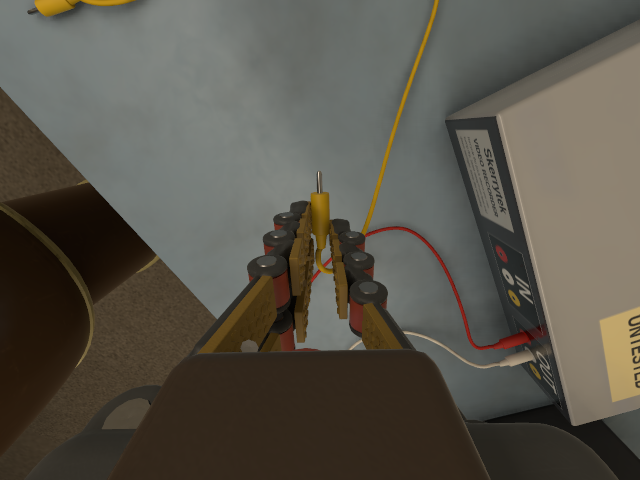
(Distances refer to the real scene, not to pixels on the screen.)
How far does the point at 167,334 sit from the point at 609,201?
66.86 inches

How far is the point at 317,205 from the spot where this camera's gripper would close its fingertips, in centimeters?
2.4

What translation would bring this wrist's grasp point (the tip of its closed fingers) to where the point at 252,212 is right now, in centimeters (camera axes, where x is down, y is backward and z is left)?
(-3.4, -14.5, 7.8)

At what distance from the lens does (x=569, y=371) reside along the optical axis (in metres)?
0.276

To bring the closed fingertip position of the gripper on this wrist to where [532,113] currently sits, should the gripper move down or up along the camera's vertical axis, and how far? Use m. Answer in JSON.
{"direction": "up", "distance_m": 0.090}

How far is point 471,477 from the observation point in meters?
0.021

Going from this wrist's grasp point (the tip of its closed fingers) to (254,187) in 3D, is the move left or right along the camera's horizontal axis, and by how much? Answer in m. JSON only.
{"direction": "left", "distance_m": 0.073}

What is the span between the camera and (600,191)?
209mm

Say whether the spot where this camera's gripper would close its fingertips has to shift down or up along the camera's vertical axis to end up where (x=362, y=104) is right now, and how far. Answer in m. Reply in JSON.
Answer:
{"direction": "up", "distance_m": 0.136}

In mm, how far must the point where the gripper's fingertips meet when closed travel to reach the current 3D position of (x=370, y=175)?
156

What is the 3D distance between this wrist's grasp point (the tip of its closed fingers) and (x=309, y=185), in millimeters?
147

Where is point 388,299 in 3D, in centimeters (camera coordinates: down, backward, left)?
(7.7, -35.5, -8.9)

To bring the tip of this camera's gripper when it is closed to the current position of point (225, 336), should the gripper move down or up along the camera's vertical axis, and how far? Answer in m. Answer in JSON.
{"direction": "down", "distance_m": 0.022}

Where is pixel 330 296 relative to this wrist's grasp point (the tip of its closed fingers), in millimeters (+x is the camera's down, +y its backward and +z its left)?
(71, -185, -13)

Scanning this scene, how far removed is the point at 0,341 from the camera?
268mm

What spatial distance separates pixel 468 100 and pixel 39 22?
406 mm

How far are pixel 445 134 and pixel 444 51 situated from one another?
7.3 centimetres

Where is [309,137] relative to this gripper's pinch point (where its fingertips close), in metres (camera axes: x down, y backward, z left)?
(-0.108, -0.114, 0.011)

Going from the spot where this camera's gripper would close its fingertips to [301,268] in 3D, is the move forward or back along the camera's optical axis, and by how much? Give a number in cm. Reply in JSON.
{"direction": "back", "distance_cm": 5.8}

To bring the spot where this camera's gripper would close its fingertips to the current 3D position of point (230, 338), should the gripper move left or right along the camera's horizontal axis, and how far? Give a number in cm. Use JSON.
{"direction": "left", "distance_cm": 2.4}
